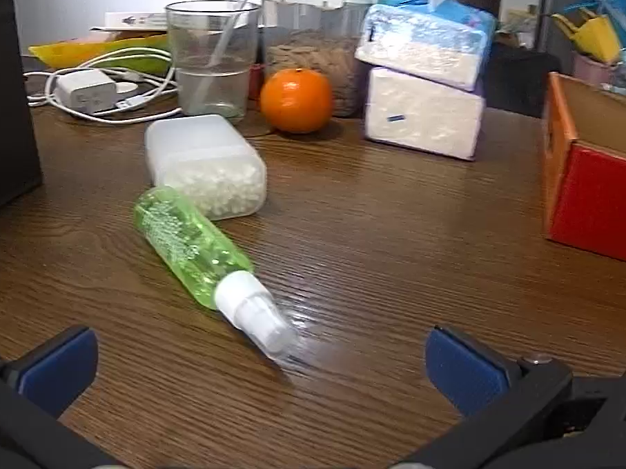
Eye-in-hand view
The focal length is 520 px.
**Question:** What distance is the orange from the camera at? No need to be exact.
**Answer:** Approximately 43 cm

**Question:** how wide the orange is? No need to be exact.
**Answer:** Approximately 6 cm

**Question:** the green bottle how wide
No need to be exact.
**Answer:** Approximately 3 cm

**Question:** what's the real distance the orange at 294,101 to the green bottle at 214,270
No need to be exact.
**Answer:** Approximately 23 cm

